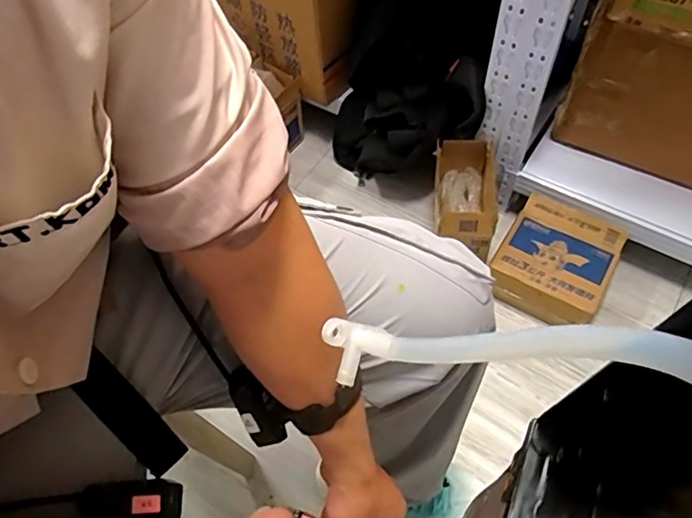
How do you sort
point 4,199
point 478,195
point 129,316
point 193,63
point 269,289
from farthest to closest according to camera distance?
point 478,195
point 129,316
point 269,289
point 193,63
point 4,199

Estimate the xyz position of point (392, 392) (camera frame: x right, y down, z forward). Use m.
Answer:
(0.043, 0.122, 0.502)

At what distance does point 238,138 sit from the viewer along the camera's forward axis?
0.300m

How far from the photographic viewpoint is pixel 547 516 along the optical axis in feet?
0.640

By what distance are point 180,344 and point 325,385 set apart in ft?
0.418

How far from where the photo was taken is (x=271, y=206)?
0.320 meters

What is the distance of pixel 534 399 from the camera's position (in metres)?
0.960

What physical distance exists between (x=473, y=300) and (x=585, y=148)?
0.720 metres

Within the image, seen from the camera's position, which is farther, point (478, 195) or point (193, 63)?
point (478, 195)

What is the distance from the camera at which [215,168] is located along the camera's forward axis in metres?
0.294

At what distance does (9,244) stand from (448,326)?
34.3 cm

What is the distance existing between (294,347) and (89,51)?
24.3 cm

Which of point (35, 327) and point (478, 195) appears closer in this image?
point (35, 327)

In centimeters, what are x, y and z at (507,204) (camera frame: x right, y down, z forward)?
(33.2, -11.2, 113.1)

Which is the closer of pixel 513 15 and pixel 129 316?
pixel 129 316

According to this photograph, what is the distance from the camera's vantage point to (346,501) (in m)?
0.504

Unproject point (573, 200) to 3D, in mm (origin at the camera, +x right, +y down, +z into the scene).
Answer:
(432, -111, 1043)

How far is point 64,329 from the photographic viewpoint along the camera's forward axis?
1.083 ft

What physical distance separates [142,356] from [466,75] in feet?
2.592

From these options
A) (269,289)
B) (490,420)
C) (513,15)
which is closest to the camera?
(269,289)

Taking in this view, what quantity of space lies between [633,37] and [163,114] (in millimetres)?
833

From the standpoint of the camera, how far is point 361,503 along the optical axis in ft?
1.653

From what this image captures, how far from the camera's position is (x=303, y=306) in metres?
0.386
